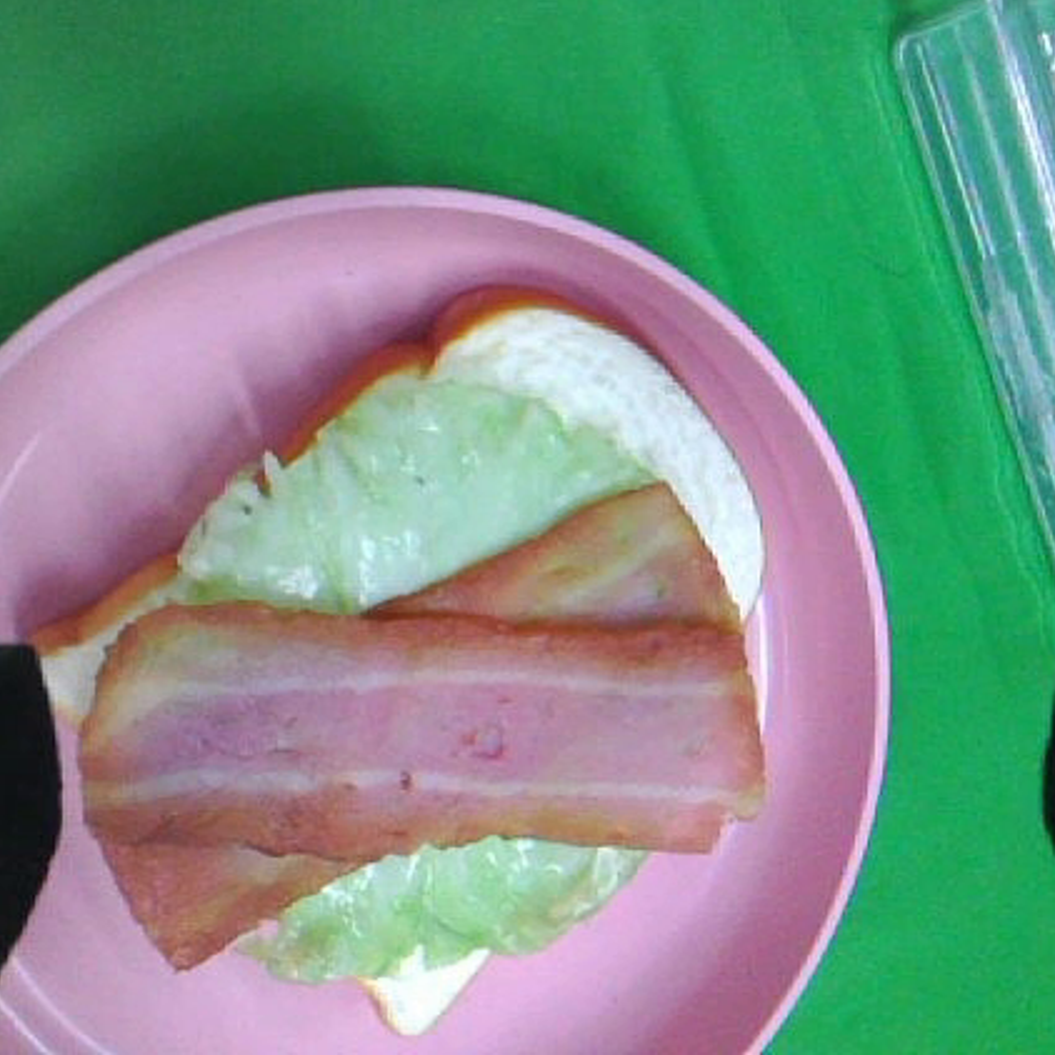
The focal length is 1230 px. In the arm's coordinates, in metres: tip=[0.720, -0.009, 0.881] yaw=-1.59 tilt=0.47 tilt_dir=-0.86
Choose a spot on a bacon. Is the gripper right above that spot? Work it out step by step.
Bacon: at (276, 731)
Spot straight below the gripper: (313, 533)
Gap right in the picture ≈ -0.007 m
Gap up in the picture ≈ -0.036 m
Picture right, in the arm's axes = (cos(yaw), sin(yaw)) = (cos(-1.59), sin(-1.59)) = (-0.019, -1.000)
Picture up, in the arm's axes = (-sin(yaw), cos(yaw)) = (1.000, -0.019)
Move = gap right × picture right + gap up × picture up = -0.007 × (-0.019, -1.000) + (-0.036) × (1.000, -0.019) = (-0.036, 0.008) m
Goal = tip + move = (0.720, -0.009) + (-0.036, 0.008) = (0.684, -0.001) m
Distance to move = √((-0.036)² + 0.008²) = 0.037 m
Lined up (within 0.02 m)? 0.037 ≥ 0.02, so no
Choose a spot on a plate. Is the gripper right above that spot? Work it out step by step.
Plate: at (83, 448)
Spot straight below the gripper: (313, 533)
Gap right in the picture ≈ -0.039 m
Gap up in the picture ≈ 0.015 m
Picture right, in the arm's axes = (cos(yaw), sin(yaw)) = (cos(-1.59), sin(-1.59)) = (-0.019, -1.000)
Picture up, in the arm's axes = (-sin(yaw), cos(yaw)) = (1.000, -0.019)
Move = gap right × picture right + gap up × picture up = -0.039 × (-0.019, -1.000) + 0.015 × (1.000, -0.019) = (0.016, 0.039) m
Goal = tip + move = (0.720, -0.009) + (0.016, 0.039) = (0.736, 0.030) m
Distance to move = √(0.016² + 0.039²) = 0.042 m
Lined up (within 0.02 m)? 0.042 ≥ 0.02, so no
